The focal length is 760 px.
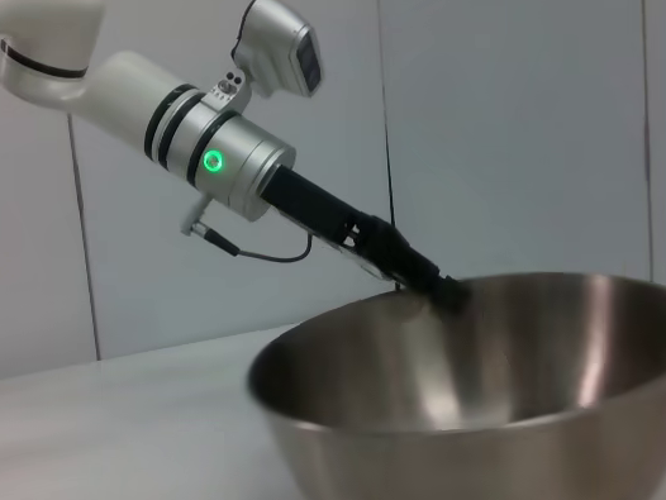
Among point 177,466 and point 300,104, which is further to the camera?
point 300,104

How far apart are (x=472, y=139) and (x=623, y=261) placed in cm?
19.1

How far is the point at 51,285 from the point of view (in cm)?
81.1

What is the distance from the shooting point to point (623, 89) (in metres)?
0.668

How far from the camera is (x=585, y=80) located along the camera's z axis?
68.9 centimetres

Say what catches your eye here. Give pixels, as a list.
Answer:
- bowl (485,409)

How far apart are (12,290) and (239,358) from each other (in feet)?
0.805

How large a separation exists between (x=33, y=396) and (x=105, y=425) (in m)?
0.139

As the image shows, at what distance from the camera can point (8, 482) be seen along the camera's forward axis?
1.748ft

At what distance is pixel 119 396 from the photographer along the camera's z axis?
70.6 centimetres

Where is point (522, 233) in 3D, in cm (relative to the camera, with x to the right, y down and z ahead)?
(19.1, -1.7, 77.7)

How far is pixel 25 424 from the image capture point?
65.1 cm

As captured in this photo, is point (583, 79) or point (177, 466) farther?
point (583, 79)

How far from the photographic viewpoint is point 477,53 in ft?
2.457

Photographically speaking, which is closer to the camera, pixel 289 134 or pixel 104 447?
pixel 104 447

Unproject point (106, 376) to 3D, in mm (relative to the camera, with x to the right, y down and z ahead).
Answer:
(-230, 129, 780)

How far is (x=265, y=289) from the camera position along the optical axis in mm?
898

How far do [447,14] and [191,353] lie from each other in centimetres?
44.3
